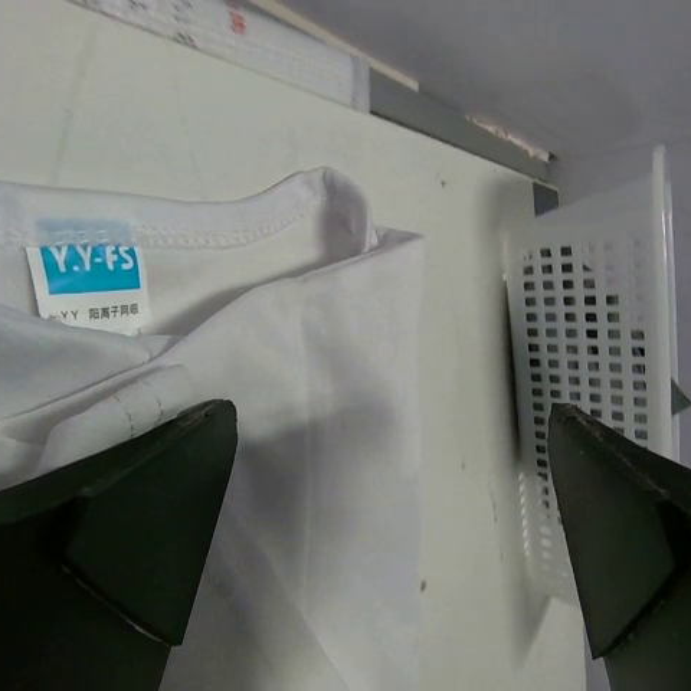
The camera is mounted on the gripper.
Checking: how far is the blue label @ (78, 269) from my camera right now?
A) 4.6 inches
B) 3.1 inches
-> A)
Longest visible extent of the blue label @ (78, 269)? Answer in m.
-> 0.020 metres
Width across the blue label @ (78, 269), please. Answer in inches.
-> 0.4 inches
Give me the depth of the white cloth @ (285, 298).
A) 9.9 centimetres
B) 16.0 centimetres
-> B)
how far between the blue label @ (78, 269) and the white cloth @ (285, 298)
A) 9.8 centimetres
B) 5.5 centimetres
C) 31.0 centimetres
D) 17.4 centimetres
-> B)
